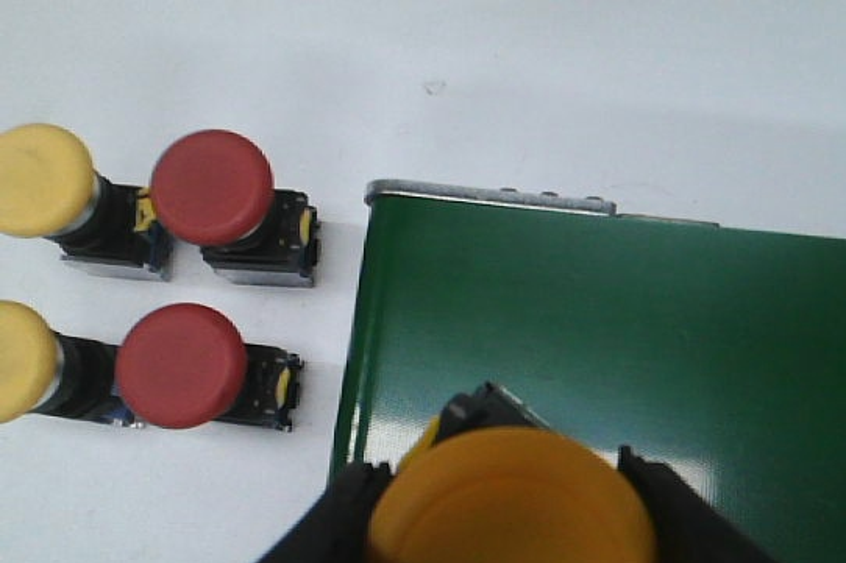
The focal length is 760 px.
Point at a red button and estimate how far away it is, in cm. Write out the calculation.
Position in the image: (181, 357)
Edge pixels: (116, 366), (245, 366)
Size in pixels = 245 − 116 = 129 px
True size ≈ 3.8 cm
Distance from the camera = focal length × true size ÷ size in pixels = 760 × 3.8 ÷ 129 = 22.4 cm
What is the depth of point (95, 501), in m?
0.297
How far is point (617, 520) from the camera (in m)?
0.099
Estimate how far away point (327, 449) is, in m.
0.299
